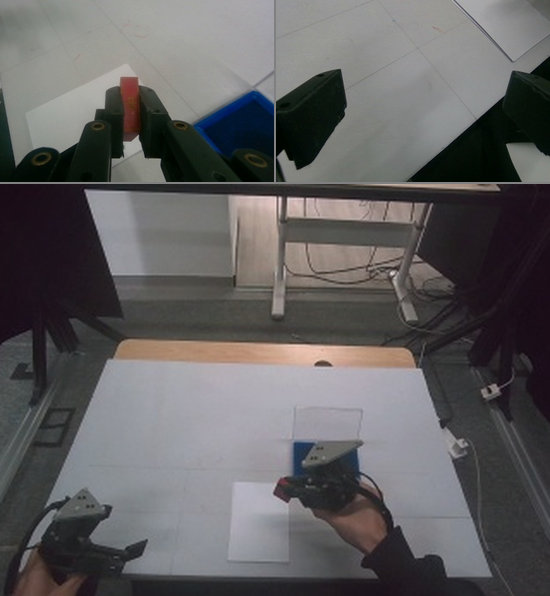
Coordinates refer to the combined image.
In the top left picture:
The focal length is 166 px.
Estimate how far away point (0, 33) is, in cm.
30.2
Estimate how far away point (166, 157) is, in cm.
7.2
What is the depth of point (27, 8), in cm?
33.3
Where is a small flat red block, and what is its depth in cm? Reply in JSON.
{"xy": [129, 105], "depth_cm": 9.6}
